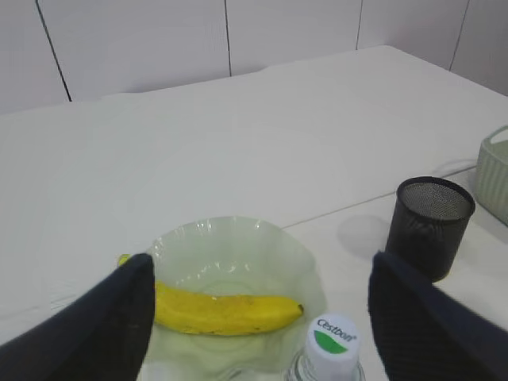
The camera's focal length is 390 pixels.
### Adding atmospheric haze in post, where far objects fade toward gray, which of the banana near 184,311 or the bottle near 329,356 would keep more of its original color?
The bottle

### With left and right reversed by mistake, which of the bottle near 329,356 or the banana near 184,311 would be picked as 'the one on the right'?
The banana

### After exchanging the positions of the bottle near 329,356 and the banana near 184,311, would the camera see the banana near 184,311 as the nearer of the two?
Yes

